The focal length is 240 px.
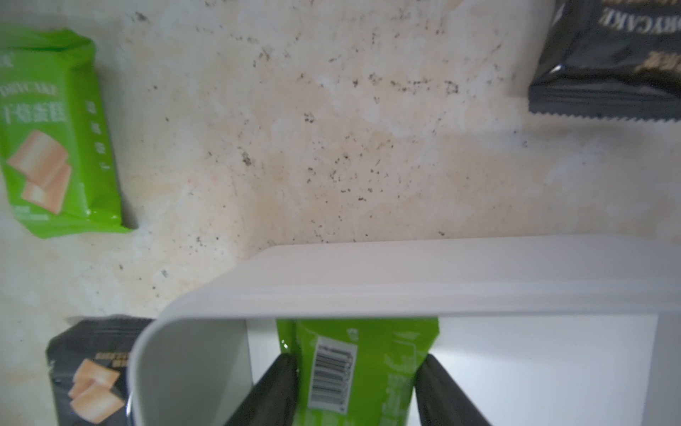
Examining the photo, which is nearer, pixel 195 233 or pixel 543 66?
pixel 543 66

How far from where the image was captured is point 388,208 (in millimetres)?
117

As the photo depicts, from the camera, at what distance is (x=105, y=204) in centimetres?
12.3

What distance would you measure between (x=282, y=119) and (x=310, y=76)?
23mm

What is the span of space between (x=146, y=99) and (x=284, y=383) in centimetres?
13.9

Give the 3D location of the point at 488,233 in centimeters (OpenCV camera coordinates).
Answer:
(6.9, 0.7, 11.4)

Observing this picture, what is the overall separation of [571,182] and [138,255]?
22.5 centimetres

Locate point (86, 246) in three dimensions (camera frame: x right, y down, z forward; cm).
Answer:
(-14.8, 1.5, 13.6)

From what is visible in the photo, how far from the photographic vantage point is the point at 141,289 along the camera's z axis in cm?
13.7

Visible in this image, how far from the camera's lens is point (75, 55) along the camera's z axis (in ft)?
0.358

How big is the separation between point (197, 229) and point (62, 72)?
8.3 cm

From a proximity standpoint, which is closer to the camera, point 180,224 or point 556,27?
point 556,27

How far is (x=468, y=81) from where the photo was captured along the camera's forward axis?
0.106 metres

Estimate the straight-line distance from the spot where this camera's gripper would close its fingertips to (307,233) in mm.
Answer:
54

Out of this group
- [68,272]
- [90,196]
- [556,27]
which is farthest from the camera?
[68,272]

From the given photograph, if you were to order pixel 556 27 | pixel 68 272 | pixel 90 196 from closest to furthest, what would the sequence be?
pixel 556 27 → pixel 90 196 → pixel 68 272

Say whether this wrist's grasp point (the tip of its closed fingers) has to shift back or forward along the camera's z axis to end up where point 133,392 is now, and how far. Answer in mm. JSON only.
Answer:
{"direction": "back", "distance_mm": 20}

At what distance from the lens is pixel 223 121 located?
11.8 centimetres

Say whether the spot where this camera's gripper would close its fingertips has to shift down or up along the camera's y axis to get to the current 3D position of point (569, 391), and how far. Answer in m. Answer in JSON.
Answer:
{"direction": "down", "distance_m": 0.030}

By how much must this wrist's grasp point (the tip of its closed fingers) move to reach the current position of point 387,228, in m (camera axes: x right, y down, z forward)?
(0.021, -0.046, 0.023)

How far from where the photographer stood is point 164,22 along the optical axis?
11.4 centimetres

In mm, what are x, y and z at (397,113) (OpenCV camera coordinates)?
(24, -46, 110)

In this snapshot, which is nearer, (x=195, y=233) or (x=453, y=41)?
(x=453, y=41)

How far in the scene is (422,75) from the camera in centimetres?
10.7

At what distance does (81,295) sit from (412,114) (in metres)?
0.210

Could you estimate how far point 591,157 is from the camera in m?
0.107

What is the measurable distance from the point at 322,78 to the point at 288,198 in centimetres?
5.5
